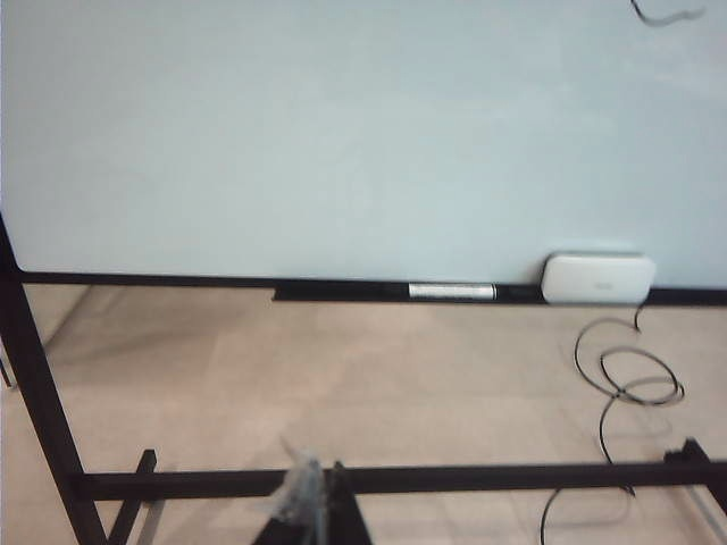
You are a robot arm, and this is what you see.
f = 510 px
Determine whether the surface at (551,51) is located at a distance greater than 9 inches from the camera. Yes
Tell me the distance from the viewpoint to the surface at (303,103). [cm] ~52.4 centimeters
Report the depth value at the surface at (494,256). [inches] ~24.6 inches
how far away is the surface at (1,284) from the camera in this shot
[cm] ~59.8 centimeters
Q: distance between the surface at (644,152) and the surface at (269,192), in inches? ~16.3 inches
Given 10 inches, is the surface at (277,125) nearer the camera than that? No
